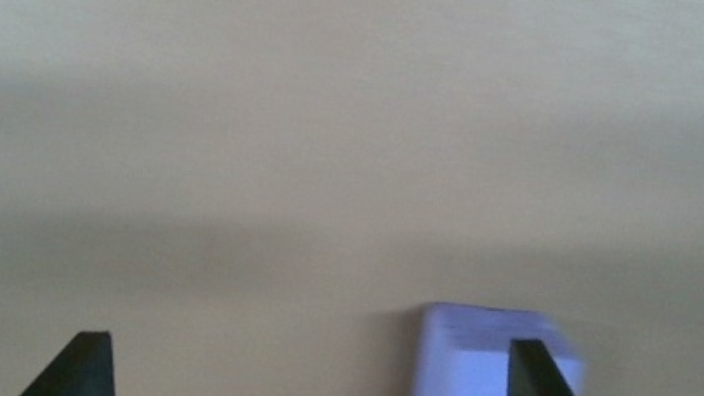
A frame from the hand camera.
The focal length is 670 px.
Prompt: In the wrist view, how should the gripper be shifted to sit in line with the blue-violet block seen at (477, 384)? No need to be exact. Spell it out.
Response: six centimetres to the right / seven centimetres down

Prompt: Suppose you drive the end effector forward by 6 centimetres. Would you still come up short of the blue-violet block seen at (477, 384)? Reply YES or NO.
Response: YES

